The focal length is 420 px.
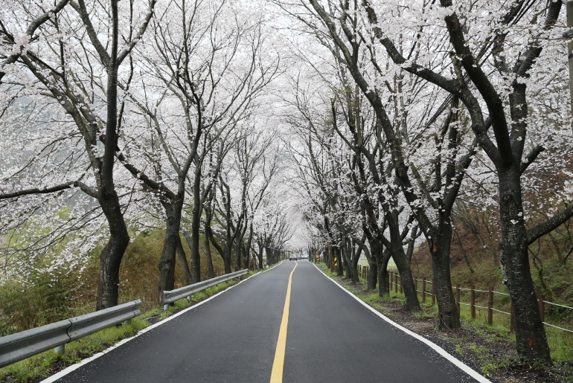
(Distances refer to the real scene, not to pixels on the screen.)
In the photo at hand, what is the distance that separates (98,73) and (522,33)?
40.5ft

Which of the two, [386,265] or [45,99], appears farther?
[386,265]

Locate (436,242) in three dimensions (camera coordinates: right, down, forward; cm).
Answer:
(345, 117, 966)

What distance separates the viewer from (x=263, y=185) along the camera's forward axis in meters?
32.2

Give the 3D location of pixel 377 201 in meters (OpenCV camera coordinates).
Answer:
(4.37, 0.50, 20.11)

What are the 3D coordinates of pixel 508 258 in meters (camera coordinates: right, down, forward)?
(3.31, 1.00, 6.25)

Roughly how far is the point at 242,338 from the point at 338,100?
355 inches

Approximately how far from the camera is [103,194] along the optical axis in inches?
342

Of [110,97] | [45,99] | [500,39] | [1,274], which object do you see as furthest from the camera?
[1,274]

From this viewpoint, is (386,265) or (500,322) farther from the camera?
(386,265)

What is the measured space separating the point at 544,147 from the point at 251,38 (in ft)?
35.3

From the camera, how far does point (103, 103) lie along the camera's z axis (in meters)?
13.0

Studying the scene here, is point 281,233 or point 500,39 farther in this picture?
point 281,233

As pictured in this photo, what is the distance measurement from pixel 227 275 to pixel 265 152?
9992 mm

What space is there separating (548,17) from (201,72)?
1102 centimetres

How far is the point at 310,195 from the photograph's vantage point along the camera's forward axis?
1086 inches

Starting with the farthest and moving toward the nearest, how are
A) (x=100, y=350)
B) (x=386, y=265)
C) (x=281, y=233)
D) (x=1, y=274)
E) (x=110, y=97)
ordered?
1. (x=281, y=233)
2. (x=386, y=265)
3. (x=1, y=274)
4. (x=110, y=97)
5. (x=100, y=350)

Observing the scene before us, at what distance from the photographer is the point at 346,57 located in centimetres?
970

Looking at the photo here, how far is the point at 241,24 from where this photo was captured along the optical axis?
47.0 feet

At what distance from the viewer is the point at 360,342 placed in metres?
7.45

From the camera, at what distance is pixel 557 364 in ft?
19.2

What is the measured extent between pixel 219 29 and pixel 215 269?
23.3 m

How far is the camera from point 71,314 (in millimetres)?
17109
